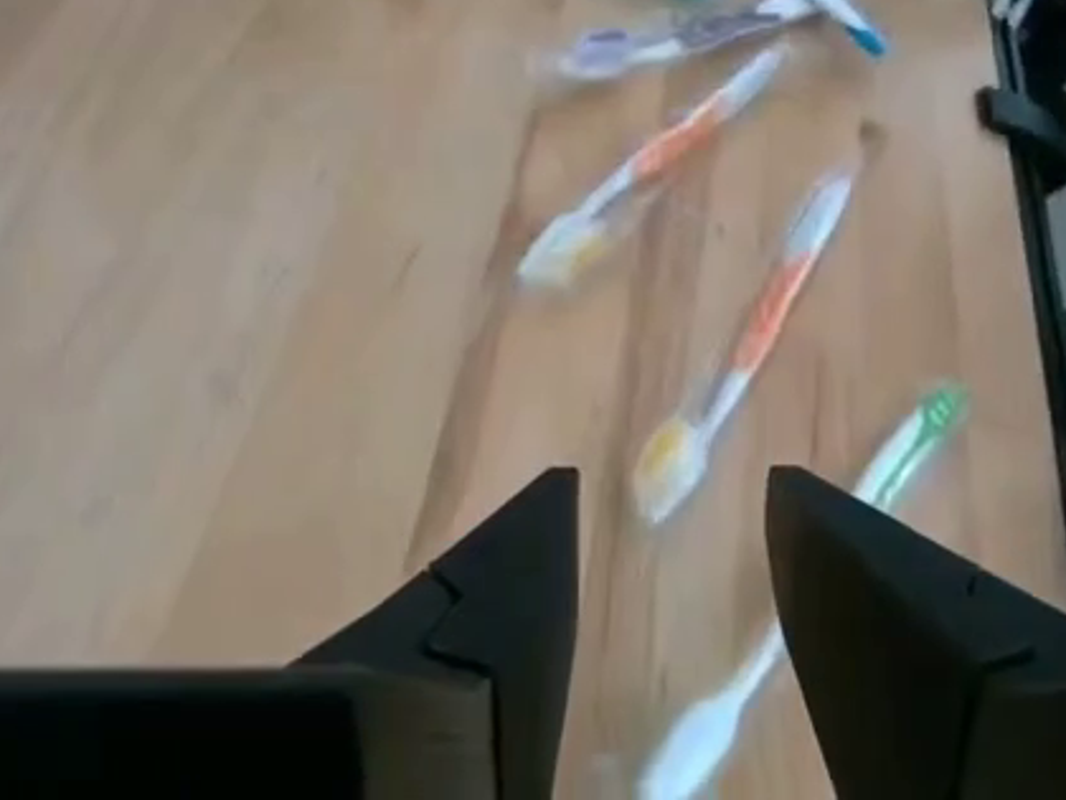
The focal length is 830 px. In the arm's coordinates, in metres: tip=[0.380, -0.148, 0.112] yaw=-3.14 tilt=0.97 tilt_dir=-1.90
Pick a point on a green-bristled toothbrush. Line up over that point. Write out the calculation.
Green-bristled toothbrush: pixel (932, 420)
Where the gripper would land: (437, 651)
Error right in the picture: about 0.164 m
Error up in the picture: about 0.089 m
Picture right, in the arm's axes = (cos(yaw), sin(yaw)) = (cos(-3.14), sin(-3.14)) = (-1.000, -0.002)
Picture up, in the arm's axes = (-sin(yaw), cos(yaw)) = (0.002, -1.000)
Move = error right * picture right + error up * picture up = 0.164 * (-1.000, -0.002) + 0.089 * (0.002, -1.000) = (-0.164, -0.089) m
New position = tip + move = (0.380, -0.148) + (-0.164, -0.089) = (0.216, -0.237) m
Length of the move = sqrt((-0.164)^2 + (-0.089)^2) = 0.187 m
Lined up before moving (within 0.02 m)? 0.187 >= 0.02, so no
